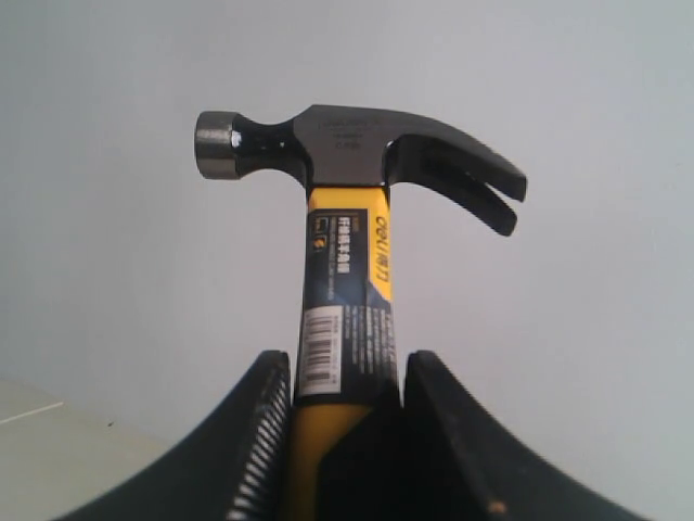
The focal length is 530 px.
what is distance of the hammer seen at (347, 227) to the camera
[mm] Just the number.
121

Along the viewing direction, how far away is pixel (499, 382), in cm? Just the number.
54

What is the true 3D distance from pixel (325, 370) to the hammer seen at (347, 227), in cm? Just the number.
3

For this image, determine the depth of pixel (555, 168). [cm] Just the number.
49

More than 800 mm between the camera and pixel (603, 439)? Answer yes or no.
no

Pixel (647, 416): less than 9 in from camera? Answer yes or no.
no

